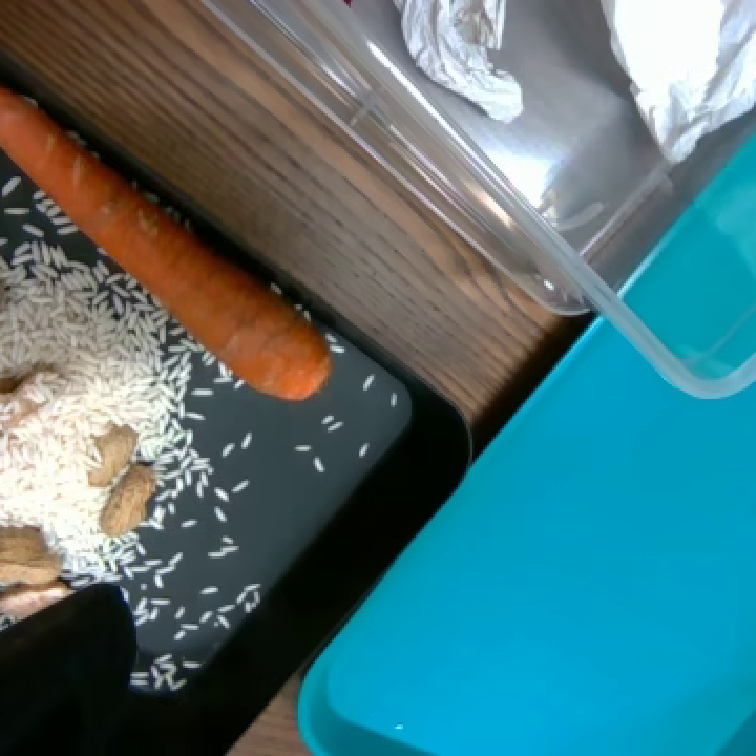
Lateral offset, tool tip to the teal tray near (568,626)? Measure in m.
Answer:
0.054 m to the right
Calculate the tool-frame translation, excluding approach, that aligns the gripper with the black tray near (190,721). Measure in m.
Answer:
0.107 m to the left, 0.169 m down
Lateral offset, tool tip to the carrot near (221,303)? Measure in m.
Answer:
0.073 m to the left
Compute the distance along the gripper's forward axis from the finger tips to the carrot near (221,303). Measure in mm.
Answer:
129 mm
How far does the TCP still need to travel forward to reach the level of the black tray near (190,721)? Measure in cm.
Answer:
11.2 cm
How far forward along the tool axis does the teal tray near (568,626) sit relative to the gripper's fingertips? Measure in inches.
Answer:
7.2 in
